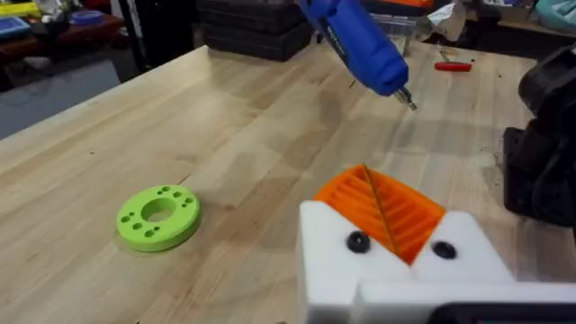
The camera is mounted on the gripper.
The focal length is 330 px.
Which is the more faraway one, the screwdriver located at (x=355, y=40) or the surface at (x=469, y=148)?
surface at (x=469, y=148)
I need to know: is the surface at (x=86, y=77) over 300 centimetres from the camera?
No
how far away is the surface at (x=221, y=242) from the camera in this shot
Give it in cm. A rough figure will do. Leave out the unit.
36
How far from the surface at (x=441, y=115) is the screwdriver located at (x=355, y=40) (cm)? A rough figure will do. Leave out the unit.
36
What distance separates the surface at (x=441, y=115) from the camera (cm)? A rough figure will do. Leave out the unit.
58
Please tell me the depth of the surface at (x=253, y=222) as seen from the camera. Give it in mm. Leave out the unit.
382
